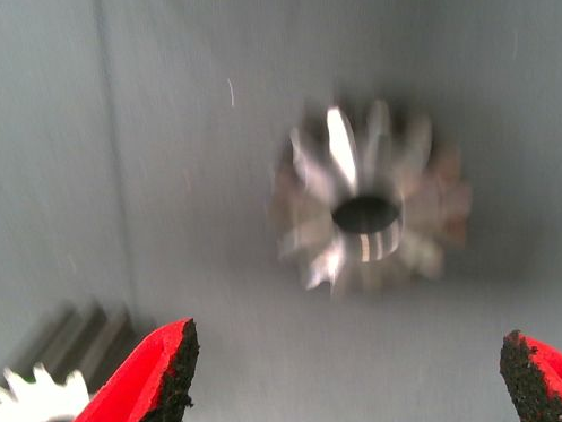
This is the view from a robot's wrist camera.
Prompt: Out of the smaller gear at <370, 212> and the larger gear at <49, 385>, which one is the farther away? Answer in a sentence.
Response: Out of the smaller gear at <370, 212> and the larger gear at <49, 385>, the one further from the camera is the larger gear.

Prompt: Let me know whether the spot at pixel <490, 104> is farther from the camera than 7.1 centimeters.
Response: yep

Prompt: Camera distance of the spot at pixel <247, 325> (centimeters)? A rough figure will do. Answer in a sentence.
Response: Seen from the camera, the spot at pixel <247, 325> lies at a depth of 15 centimeters.

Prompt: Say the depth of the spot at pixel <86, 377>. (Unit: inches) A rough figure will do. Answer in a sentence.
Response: Looking through the camera, the spot at pixel <86, 377> is about 5 inches away.

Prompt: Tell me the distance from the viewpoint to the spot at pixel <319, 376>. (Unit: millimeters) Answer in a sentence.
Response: In camera coordinates, the spot at pixel <319, 376> has a depth of 156 millimeters.

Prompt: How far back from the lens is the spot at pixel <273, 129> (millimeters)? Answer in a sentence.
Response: The spot at pixel <273, 129> lies at roughly 113 millimeters from the camera.

